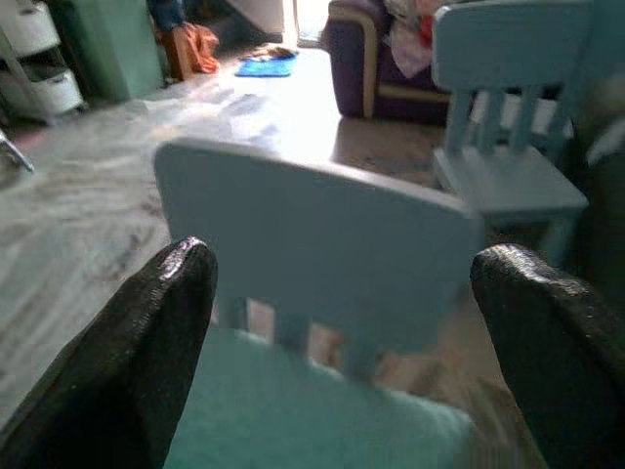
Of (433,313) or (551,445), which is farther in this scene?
(433,313)

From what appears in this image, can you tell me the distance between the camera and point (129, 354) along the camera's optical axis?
2.37 inches

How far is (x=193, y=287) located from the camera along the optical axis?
8.5 cm

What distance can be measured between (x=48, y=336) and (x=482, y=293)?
3.991 ft

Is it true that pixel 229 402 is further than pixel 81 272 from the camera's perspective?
No

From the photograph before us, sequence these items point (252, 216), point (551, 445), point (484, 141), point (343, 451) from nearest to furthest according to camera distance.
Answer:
point (551, 445)
point (343, 451)
point (252, 216)
point (484, 141)

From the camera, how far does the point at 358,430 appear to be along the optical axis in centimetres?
37.3

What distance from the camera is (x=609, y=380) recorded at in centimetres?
6.2

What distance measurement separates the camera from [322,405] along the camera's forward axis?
39.4 cm

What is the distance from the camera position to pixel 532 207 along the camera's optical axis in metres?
0.886

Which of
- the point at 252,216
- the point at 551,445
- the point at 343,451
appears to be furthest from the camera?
the point at 252,216

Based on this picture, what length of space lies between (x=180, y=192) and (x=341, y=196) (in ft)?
0.646

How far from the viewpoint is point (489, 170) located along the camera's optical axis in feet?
3.313

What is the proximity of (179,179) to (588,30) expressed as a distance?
3.272 feet

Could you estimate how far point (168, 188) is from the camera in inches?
18.07

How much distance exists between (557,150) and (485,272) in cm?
127.6

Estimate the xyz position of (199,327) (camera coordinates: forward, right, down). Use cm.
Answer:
(8.5, -2.4, 2.1)

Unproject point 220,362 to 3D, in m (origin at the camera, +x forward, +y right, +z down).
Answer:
(0.434, -0.102, 0.143)

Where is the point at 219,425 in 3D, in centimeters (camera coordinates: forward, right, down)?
(37.2, -8.9, 18.2)

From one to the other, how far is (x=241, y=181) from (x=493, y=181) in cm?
76.3

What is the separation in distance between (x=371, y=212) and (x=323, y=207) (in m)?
0.048

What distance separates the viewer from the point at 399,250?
369mm
